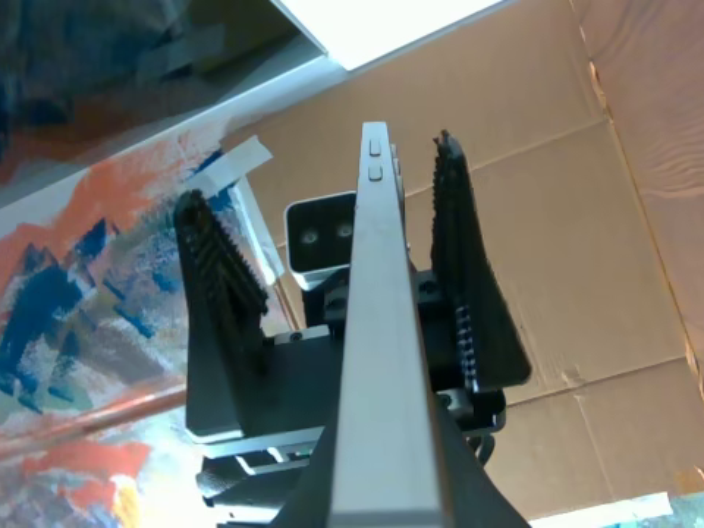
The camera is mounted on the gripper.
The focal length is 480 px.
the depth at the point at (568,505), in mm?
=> around 771 mm
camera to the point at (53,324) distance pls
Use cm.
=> around 96.6 cm
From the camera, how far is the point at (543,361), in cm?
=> around 74.8 cm
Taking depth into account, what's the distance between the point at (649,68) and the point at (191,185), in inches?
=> around 27.9 in
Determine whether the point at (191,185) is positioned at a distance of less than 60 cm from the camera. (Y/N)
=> N
